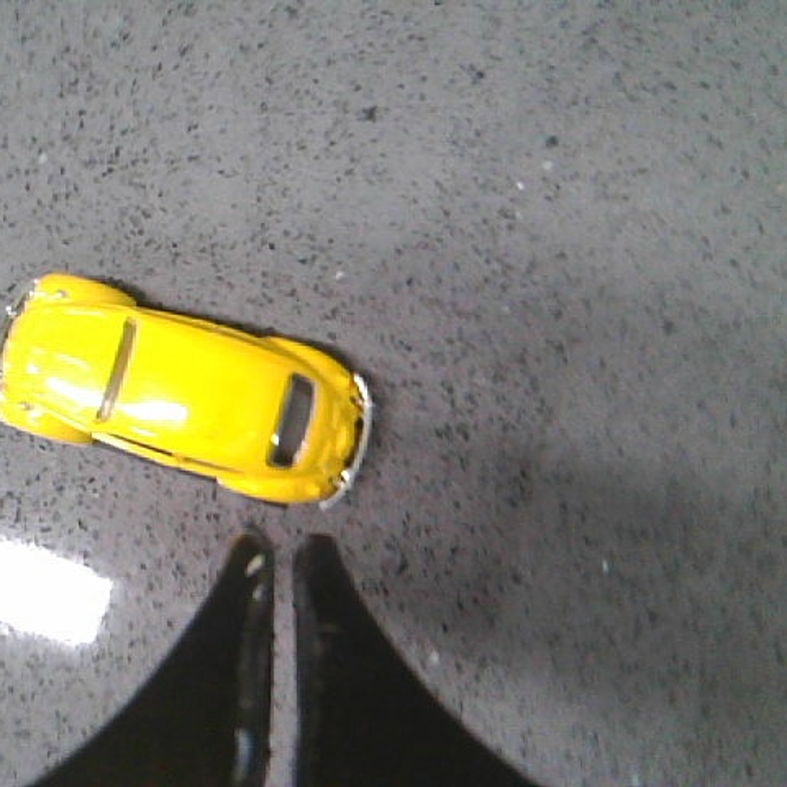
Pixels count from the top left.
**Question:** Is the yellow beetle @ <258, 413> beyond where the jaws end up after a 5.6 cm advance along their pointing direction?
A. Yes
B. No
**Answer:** A. Yes

